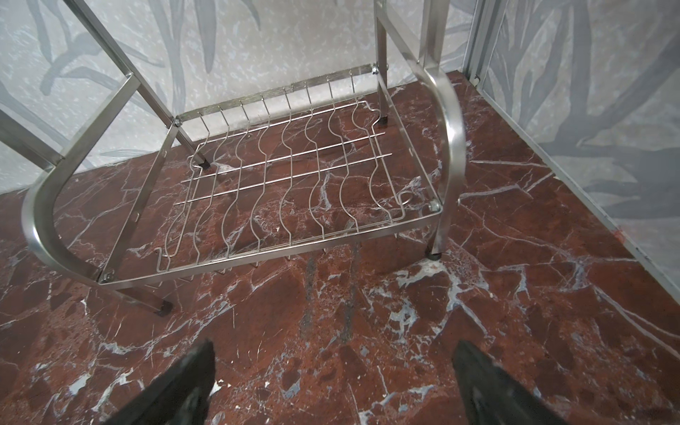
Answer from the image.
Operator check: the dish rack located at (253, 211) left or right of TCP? left
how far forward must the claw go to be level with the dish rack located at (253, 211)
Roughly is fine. approx. 0.24 metres
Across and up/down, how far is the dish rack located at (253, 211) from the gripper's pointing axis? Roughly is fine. left by 0.11 metres, down by 0.06 metres
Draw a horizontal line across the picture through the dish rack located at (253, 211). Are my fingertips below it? yes
